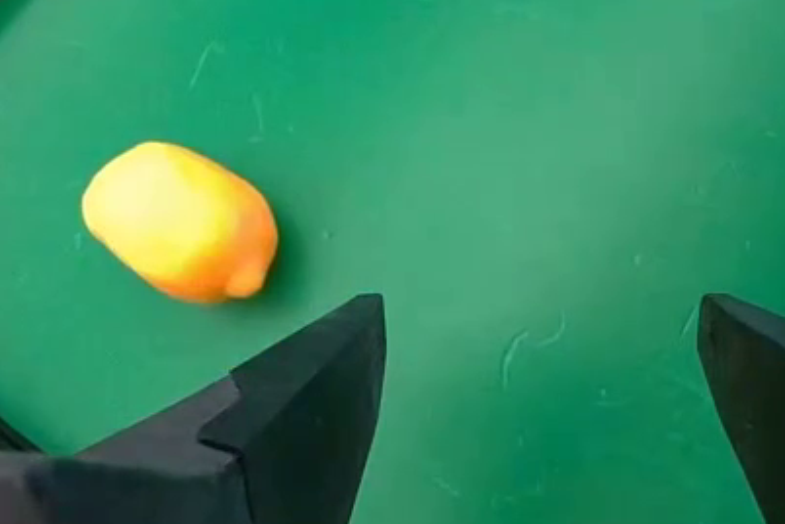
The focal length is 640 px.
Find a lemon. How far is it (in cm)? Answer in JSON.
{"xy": [180, 221], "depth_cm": 21.5}
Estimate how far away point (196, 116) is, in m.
0.275
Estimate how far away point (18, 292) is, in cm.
26.1
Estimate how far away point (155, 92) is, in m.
0.278
